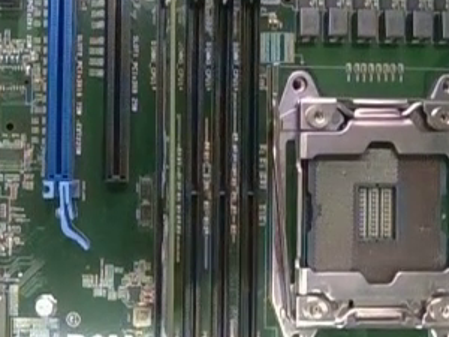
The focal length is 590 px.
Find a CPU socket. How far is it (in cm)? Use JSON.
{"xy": [377, 235], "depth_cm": 21.5}
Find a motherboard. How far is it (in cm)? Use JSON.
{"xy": [211, 86], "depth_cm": 21.8}
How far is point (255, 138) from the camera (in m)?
0.217
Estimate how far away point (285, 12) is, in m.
0.219
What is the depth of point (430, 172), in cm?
21.6
